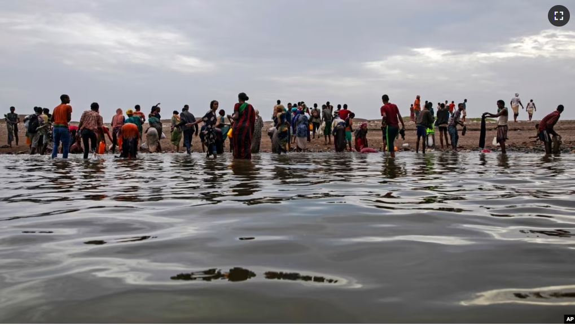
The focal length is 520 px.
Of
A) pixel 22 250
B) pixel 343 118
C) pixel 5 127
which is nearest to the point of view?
pixel 22 250

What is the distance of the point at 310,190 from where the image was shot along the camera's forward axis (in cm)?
650

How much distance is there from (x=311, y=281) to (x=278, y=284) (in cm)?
16

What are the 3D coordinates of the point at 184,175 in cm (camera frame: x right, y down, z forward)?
(-188, 23, 948)

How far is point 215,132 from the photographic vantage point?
1720 cm

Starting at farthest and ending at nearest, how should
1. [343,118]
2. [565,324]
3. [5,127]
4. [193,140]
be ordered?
[5,127] > [193,140] > [343,118] > [565,324]

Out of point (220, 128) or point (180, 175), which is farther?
point (220, 128)

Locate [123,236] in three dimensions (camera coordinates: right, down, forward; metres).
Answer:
(-1.17, 0.53, 3.71)

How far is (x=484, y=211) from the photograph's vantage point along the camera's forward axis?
4758 millimetres

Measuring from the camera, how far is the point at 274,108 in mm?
19641

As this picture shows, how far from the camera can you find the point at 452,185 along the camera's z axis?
7.25 metres

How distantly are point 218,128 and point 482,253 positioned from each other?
49.4 feet

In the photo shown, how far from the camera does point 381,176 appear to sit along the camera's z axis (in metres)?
8.93

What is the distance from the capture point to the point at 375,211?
477cm

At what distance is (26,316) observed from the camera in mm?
2078

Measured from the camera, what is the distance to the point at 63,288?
245 cm

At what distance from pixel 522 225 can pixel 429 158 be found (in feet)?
37.4

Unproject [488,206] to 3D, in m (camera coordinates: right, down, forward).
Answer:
(2.00, 0.44, 5.14)

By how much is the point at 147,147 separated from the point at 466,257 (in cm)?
2110

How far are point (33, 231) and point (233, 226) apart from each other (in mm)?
1534

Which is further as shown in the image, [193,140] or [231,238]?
[193,140]

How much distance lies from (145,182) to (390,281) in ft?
20.1

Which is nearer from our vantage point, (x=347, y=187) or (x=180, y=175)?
(x=347, y=187)
